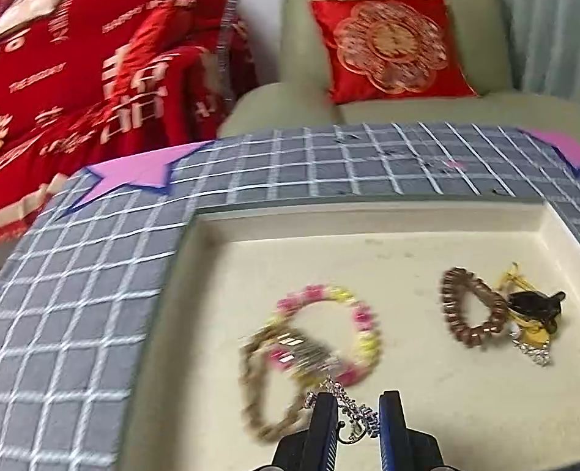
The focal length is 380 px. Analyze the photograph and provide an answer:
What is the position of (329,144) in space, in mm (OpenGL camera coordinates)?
(44, 110, -446)

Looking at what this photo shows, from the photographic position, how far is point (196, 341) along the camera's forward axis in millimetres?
224

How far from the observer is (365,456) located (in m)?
0.153

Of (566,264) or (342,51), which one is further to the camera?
(342,51)

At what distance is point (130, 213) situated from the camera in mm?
372

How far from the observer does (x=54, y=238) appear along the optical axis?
361 millimetres

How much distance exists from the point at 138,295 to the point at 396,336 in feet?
0.622

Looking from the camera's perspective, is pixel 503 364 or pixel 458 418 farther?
pixel 503 364

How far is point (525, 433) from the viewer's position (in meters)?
0.145

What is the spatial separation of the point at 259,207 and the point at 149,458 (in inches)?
7.43

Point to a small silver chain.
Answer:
(351,419)

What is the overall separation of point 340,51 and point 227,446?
1012 mm

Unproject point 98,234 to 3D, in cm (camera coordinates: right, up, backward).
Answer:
(-19.5, 0.9, -35.1)

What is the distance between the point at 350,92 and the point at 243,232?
78.5 cm

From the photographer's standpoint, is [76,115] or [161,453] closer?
[161,453]

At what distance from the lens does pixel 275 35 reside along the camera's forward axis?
1.445 metres

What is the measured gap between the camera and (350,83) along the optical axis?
950mm

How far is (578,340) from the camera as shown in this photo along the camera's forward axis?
18.5 centimetres
